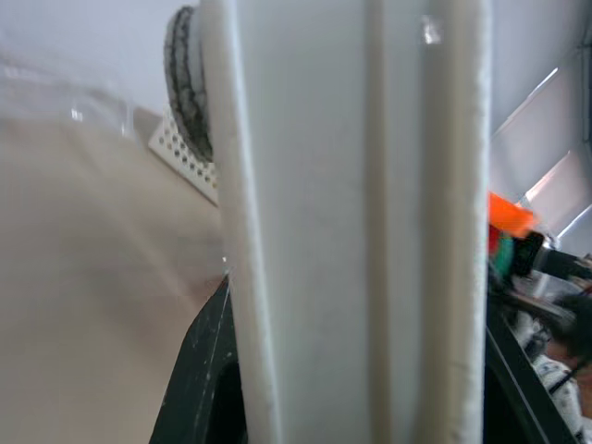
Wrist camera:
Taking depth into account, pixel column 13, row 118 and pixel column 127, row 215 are 15.0 cm apart.
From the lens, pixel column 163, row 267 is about 35.1 cm away.
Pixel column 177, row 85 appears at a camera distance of 6.1 cm.
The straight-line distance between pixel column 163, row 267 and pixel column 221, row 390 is 31.2 cm.
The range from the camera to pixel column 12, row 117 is 36.9 cm.
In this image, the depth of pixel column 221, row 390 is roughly 6.1 cm.
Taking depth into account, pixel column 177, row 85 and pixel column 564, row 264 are 30.6 cm apart.
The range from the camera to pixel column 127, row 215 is 37.8 cm.
